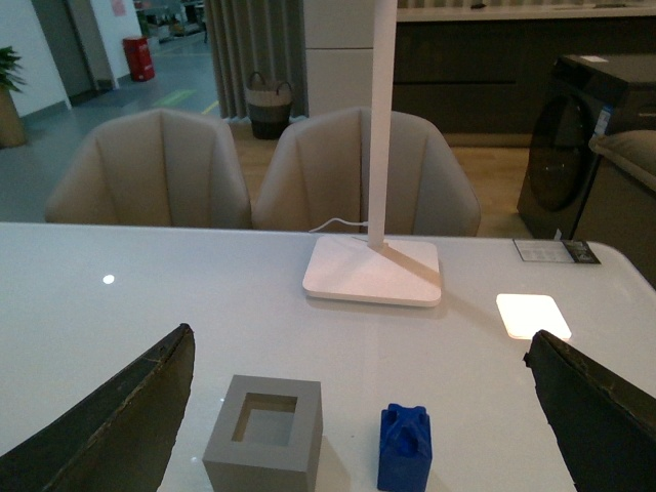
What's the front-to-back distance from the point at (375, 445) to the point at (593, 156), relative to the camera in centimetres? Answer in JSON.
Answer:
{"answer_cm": 119.7}
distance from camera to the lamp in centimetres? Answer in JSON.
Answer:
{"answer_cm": 68.1}
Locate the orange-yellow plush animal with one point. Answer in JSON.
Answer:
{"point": null}
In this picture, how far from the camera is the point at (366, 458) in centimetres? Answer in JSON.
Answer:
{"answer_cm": 42.4}
